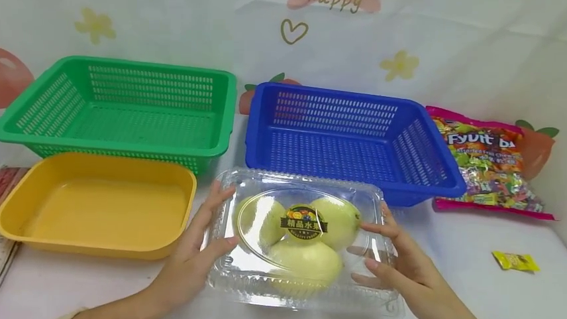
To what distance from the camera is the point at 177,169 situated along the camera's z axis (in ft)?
1.773

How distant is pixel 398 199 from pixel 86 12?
26.38 inches

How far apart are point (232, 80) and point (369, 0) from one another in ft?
0.949

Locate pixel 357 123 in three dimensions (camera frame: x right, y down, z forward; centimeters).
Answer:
(16.2, -8.8, 69.0)

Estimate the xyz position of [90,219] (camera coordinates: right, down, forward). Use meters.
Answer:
(-0.293, 0.102, 0.450)

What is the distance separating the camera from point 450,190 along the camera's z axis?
490mm

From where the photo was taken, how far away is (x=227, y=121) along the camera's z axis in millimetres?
514

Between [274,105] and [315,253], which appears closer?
[315,253]

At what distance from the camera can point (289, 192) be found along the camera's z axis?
14.78 inches

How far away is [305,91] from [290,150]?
137 mm

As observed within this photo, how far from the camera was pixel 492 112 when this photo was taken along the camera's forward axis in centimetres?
71.3

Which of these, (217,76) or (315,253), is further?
(217,76)

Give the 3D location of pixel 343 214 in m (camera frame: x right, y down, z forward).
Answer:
(0.071, 0.072, 0.378)

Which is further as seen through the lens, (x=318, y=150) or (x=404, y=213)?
(x=318, y=150)

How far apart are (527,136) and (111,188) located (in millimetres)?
832

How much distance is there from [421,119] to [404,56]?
141 millimetres

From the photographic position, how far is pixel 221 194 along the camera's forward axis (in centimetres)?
34.2

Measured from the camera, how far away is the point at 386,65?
25.05 inches

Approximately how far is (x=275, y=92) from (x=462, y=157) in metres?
0.387

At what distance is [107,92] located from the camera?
627 mm

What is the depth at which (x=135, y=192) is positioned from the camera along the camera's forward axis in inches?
19.63
